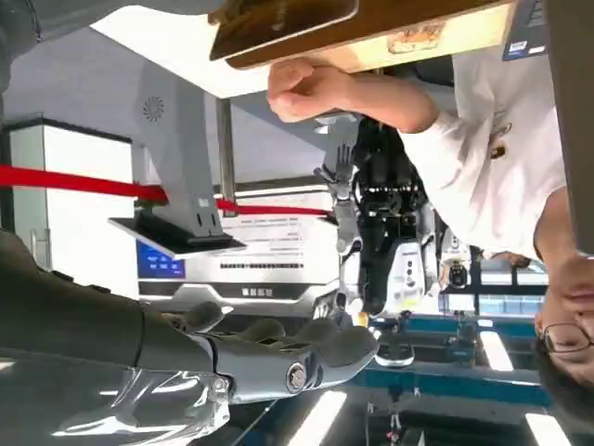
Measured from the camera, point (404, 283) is 204.5 cm away.
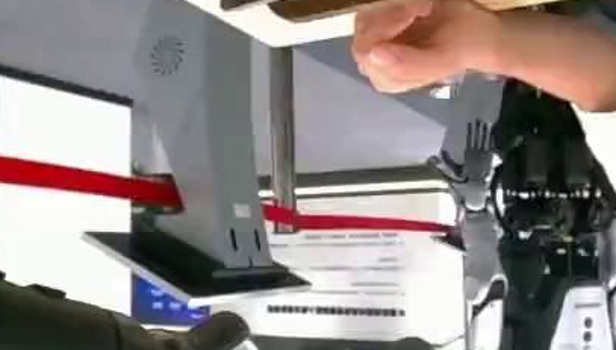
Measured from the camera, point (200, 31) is 142.0 cm away.
